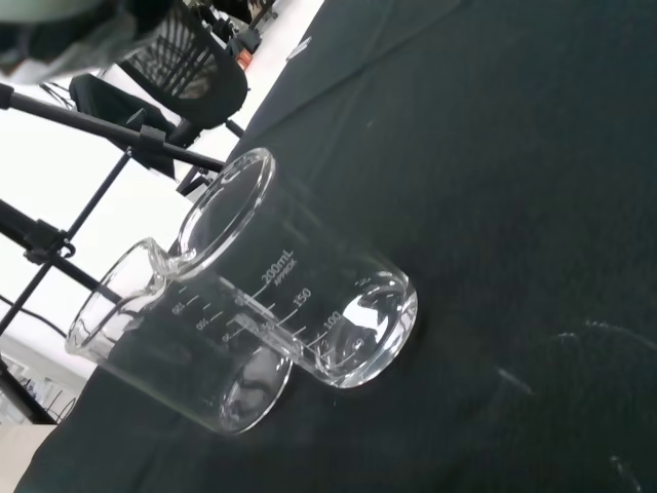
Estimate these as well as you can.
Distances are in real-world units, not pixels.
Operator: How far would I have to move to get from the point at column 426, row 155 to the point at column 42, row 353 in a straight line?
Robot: That's roughly 237.4 cm.
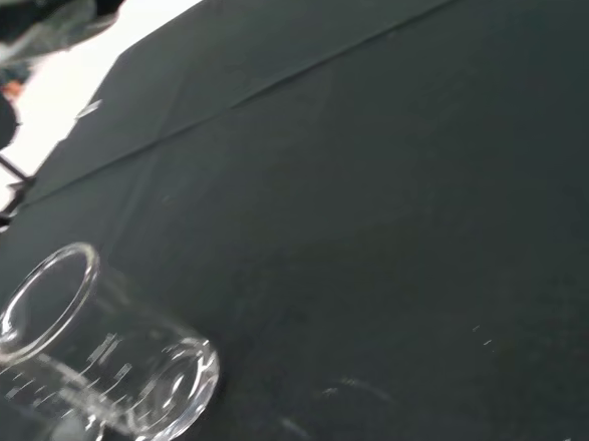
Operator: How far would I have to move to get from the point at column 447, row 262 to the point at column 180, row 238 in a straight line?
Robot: That's roughly 22.9 cm.
